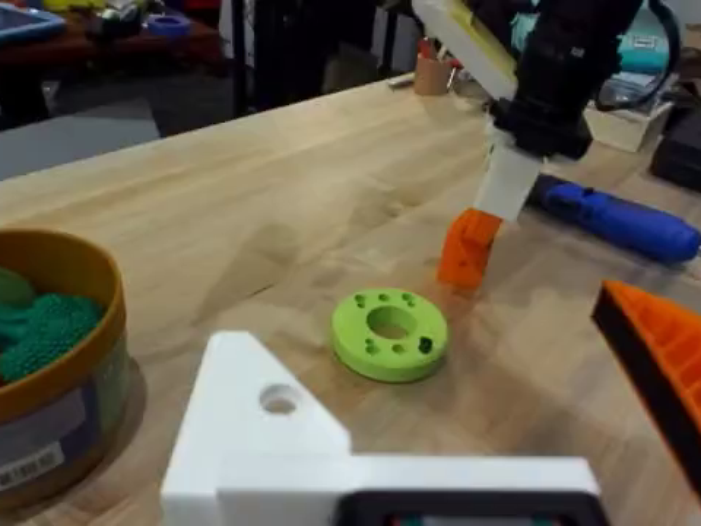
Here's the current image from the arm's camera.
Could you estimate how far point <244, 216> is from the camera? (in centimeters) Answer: 54.3 centimeters.
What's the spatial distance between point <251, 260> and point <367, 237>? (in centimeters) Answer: 12.0 centimeters.
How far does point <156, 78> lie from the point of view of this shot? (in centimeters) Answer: 314.1 centimeters.
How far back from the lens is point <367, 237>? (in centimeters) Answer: 53.3 centimeters.
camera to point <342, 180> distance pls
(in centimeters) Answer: 63.1 centimeters.
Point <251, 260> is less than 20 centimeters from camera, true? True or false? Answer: False.
